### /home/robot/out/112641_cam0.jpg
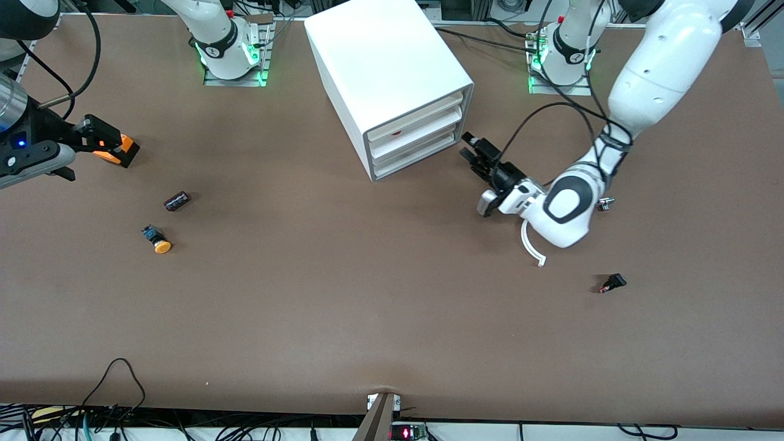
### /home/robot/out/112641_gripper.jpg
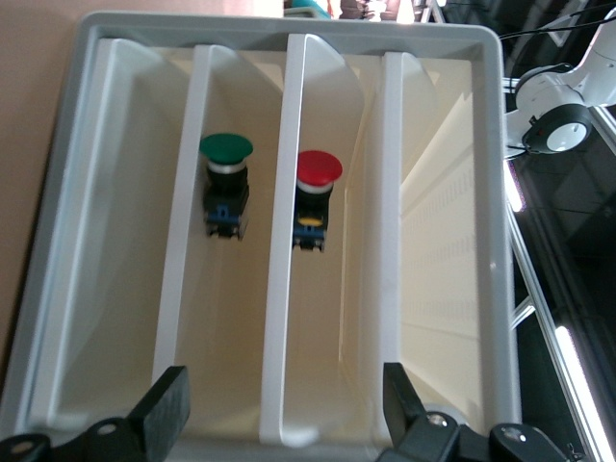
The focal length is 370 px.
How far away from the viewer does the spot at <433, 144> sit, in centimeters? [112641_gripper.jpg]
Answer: 36.5
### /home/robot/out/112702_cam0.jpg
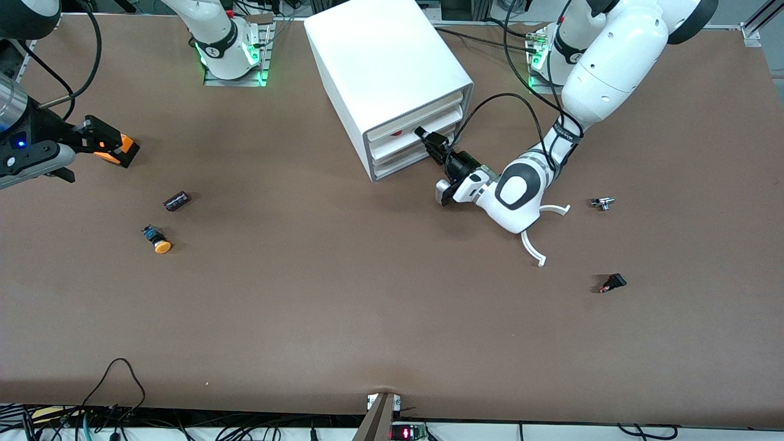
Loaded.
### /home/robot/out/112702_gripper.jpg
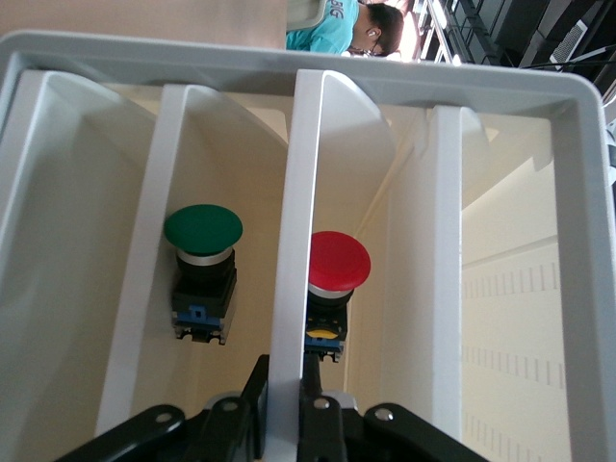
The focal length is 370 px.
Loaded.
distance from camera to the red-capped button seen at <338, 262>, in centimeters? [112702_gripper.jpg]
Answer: 18.8
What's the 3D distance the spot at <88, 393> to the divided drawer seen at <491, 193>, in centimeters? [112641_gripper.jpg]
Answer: 28.5
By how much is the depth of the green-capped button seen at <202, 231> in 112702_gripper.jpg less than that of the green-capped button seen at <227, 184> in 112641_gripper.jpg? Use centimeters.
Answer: 8.9
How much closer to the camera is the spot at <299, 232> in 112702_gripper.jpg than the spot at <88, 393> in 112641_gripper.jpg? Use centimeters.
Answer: 9.0
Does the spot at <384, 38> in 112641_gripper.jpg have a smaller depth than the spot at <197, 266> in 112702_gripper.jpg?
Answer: No
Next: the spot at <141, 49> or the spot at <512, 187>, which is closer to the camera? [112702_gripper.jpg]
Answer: spot at <141, 49>
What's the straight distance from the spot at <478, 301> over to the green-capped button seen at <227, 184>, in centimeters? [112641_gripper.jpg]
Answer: 18.8
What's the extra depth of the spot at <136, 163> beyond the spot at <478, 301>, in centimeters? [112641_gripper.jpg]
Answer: 6.9
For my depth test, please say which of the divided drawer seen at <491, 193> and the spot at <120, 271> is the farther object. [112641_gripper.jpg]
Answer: spot at <120, 271>
